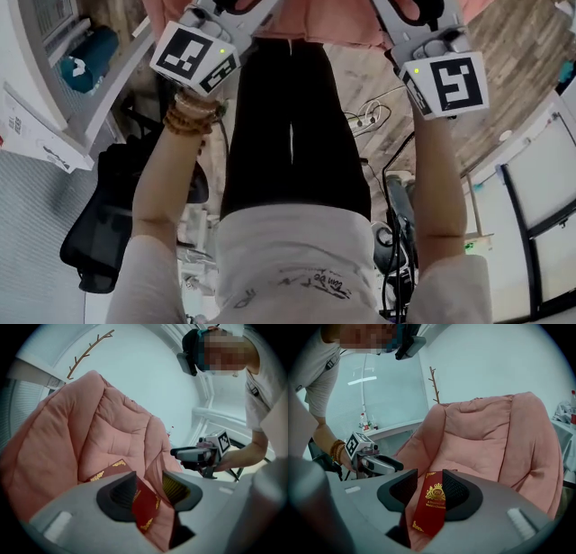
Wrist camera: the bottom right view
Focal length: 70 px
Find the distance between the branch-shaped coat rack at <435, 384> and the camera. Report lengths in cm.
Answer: approximately 109.6 cm
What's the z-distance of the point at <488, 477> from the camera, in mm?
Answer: approximately 200 mm
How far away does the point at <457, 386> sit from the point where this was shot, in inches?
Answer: approximately 37.3 in
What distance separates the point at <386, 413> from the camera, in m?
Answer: approximately 0.990 m
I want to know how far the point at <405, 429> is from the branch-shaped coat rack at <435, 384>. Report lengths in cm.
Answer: approximately 111.4 cm
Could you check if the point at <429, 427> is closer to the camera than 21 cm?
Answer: nope
